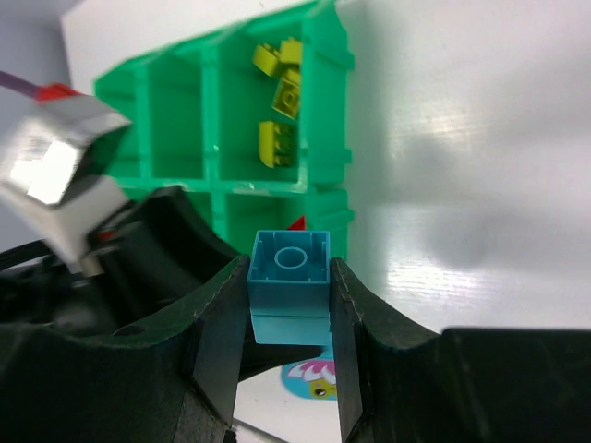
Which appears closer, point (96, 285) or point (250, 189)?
point (96, 285)

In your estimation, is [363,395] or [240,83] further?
[240,83]

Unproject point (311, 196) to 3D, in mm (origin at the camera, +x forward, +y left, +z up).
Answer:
(308, -8, 20)

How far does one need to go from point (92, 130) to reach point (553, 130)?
29.9 centimetres

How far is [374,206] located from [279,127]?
0.415 feet

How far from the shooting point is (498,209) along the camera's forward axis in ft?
0.971

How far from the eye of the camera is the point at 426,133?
321mm

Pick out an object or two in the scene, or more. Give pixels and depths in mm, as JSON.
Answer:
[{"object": "small square cyan lego", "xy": [290, 264], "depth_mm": 156}, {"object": "tray", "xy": [212, 120], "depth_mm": 359}]

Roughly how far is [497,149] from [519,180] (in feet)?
0.097

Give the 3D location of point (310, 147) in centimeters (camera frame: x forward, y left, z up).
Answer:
(29.9, -0.7, 6.0)

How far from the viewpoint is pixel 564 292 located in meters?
0.277

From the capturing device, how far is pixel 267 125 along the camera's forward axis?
37.6 centimetres

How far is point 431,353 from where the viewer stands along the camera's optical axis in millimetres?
38

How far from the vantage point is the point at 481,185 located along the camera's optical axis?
301mm

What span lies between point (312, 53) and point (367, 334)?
26.8 cm

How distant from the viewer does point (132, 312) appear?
16.8 centimetres

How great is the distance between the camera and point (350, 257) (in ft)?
1.267
